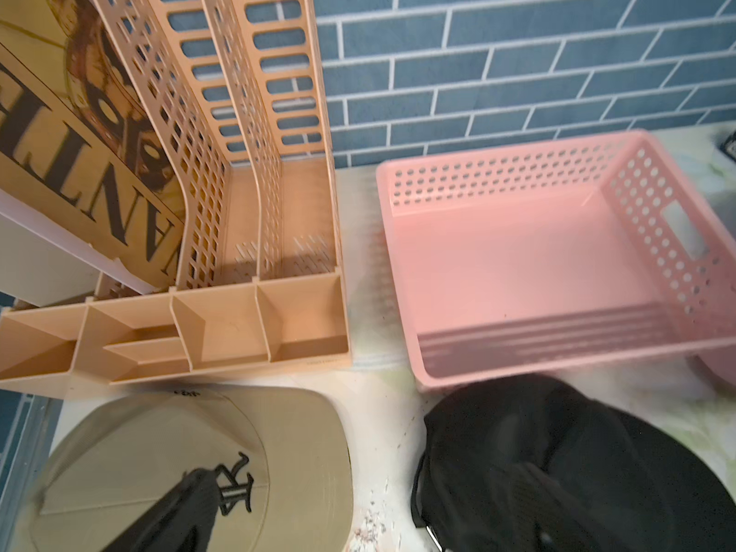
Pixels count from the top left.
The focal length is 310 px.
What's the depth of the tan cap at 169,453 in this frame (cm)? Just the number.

22.2

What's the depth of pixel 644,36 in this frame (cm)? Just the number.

42.3

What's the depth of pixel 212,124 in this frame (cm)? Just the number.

42.9

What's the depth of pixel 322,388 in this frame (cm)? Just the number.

33.5

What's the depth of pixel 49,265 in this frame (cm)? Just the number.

29.8

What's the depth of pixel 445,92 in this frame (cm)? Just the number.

44.7

